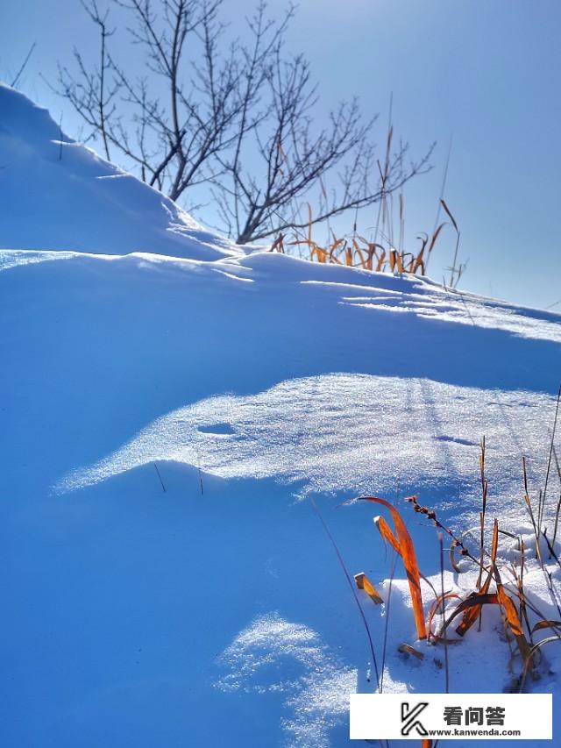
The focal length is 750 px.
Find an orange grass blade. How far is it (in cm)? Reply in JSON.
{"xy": [408, 563], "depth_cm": 93.5}
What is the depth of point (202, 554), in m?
1.078
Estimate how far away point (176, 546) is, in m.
1.091
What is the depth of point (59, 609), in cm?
99.1
